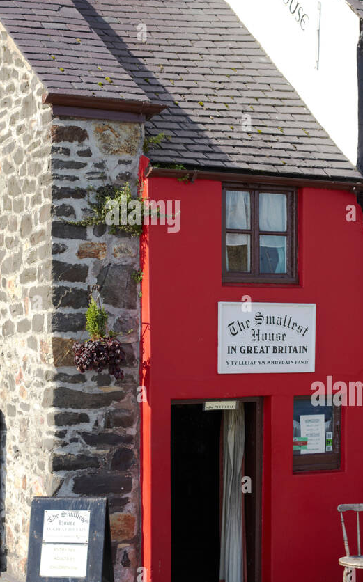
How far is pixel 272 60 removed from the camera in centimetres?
1140

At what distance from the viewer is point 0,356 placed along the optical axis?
32.5ft

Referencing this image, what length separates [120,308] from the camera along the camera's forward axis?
8.97m

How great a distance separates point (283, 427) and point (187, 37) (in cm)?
419

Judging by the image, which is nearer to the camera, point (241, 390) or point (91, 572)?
point (91, 572)

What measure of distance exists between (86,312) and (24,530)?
2.01m

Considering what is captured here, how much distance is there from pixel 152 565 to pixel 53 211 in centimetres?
296

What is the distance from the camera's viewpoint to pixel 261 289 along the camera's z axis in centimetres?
966

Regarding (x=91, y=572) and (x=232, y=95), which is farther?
(x=232, y=95)

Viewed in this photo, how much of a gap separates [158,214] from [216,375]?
1479 mm

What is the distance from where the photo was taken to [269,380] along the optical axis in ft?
31.7

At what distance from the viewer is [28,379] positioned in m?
9.19

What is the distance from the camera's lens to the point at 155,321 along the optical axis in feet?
29.5

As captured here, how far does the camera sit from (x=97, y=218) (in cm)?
882

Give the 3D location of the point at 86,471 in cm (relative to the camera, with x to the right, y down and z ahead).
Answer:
(-76, 145, 875)

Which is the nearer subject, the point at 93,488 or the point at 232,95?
the point at 93,488

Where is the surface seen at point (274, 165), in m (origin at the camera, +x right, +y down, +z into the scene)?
(0.83, -1.13, 9.76)

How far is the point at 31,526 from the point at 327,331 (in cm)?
333

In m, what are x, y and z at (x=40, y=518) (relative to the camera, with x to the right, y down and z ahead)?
(-1.07, 1.72, 8.28)

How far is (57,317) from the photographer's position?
8.69m

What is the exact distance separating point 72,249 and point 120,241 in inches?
17.5
